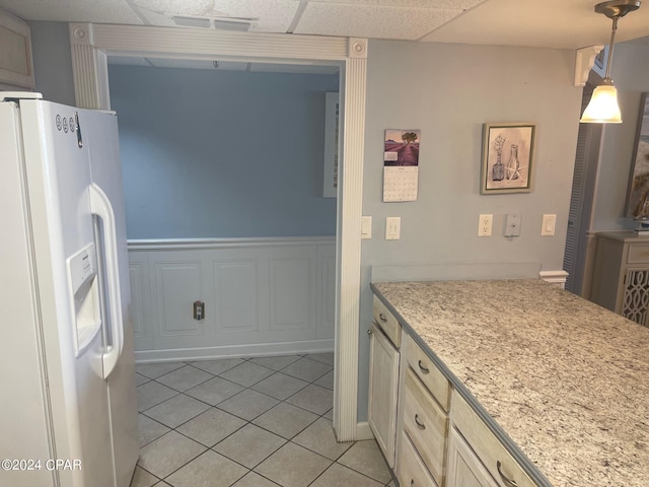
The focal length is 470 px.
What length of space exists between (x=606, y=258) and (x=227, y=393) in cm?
315

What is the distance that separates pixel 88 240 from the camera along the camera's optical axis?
164 centimetres

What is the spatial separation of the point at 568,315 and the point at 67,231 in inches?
77.5

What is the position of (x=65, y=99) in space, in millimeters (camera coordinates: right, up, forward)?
(-1204, 667, 2172)

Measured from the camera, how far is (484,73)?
2.44 metres

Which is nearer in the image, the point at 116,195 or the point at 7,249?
the point at 7,249

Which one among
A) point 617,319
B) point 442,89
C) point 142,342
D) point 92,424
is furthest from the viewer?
point 142,342

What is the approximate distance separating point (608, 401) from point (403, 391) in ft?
2.99

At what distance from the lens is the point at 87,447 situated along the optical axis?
1598 mm

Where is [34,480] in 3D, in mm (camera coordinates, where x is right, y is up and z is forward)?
(-916, -749, 1479)

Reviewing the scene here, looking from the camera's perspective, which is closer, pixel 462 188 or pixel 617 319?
pixel 617 319

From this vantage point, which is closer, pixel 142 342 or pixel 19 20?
pixel 19 20

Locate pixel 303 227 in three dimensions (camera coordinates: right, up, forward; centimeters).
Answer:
(-17, 13, 379)

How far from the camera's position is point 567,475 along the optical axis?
103cm

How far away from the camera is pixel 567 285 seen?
429 cm

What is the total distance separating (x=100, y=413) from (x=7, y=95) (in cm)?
115

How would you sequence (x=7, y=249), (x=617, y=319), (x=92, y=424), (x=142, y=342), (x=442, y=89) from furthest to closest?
(x=142, y=342) > (x=442, y=89) > (x=617, y=319) > (x=92, y=424) > (x=7, y=249)

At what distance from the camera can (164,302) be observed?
3.59 metres

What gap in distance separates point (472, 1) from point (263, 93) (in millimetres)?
2124

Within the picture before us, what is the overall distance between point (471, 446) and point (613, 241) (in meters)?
3.02

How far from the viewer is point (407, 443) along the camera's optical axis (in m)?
2.00

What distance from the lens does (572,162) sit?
260cm

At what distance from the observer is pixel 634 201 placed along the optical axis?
388 cm
